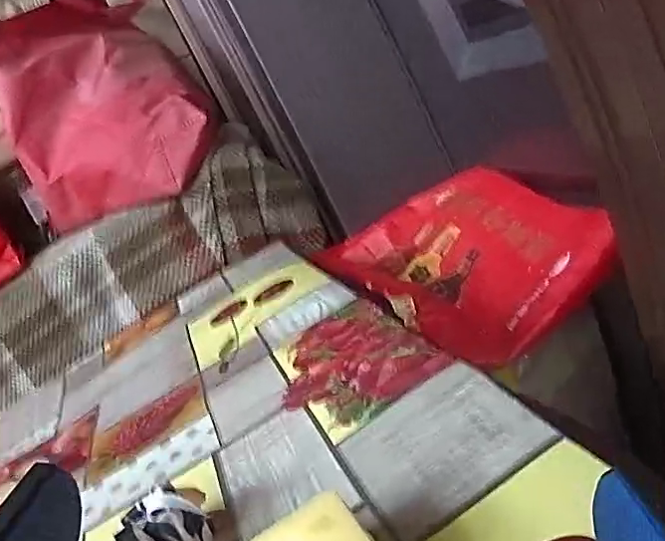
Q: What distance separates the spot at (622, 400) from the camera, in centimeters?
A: Approx. 62.9 cm
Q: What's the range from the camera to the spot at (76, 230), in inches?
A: Approx. 30.5 in
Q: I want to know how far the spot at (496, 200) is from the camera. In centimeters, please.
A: Approx. 68.4 cm
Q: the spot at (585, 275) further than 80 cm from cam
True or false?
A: False
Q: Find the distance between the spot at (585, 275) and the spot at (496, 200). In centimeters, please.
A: Approx. 19.2 cm
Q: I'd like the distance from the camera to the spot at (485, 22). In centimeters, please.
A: Approx. 57.8 cm
